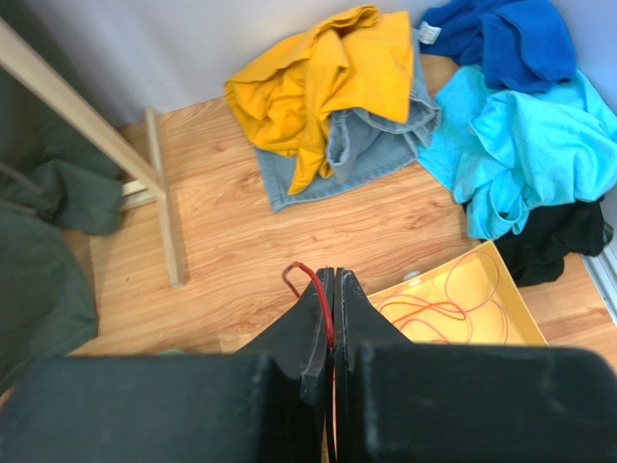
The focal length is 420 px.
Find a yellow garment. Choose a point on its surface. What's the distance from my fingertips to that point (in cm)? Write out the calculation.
Where the fingertips would meet: at (331, 277), depth ≈ 14.9 cm
Yellow garment: at (336, 68), depth ≈ 39.5 cm
Ahead = object depth - fingertip depth = 39.5 - 14.9 = 24.6 cm
Right of the fingertips ≈ 0.4 cm
Down from the fingertips ≈ -17.1 cm
Straight-line distance = √(ahead² + right² + down²) = √(24.6² + 0.4² + (-17.1)²) = 30.0 cm
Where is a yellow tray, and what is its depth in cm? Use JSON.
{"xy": [473, 275], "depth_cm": 49.7}
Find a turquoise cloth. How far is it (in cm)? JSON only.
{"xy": [525, 152], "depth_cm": 44.0}
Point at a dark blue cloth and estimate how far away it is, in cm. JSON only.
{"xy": [502, 34], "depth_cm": 48.0}
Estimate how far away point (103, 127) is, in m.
0.421
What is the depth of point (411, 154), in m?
0.553
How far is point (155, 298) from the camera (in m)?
0.524
